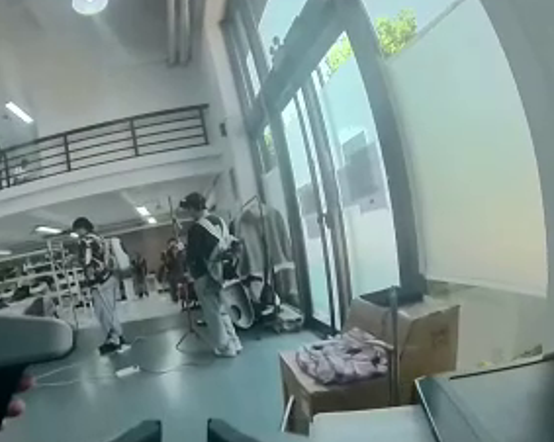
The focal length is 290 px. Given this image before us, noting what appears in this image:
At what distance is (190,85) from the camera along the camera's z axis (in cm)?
497.6

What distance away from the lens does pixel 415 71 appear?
60.57 inches

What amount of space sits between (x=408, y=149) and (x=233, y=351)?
215.3 cm

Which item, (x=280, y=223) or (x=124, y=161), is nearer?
(x=280, y=223)

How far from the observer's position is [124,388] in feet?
6.328

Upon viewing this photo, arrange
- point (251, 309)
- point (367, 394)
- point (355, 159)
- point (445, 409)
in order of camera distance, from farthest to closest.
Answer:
point (251, 309)
point (355, 159)
point (367, 394)
point (445, 409)

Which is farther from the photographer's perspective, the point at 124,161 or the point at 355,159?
the point at 124,161

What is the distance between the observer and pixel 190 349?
2.754m

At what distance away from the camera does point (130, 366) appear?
236.7 cm

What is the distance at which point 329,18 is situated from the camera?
1938 millimetres

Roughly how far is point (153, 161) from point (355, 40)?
3634 mm

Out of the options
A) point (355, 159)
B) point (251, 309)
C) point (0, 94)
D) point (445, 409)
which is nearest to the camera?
point (445, 409)

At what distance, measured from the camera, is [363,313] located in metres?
1.442

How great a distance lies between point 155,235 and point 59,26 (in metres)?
3.949

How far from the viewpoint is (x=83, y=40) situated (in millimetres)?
4078

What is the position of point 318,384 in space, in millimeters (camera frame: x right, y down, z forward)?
(190, 623, 1075)

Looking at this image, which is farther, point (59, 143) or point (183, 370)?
point (59, 143)

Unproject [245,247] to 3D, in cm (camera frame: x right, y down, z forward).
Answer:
(-32.4, 27.5, 314.7)

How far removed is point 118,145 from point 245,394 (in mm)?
4313

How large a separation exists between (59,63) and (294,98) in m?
4.180

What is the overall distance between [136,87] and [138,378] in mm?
4628

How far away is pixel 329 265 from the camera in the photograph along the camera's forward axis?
8.461 feet

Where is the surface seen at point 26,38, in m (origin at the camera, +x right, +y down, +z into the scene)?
(-3.888, -3.427, 3.577)
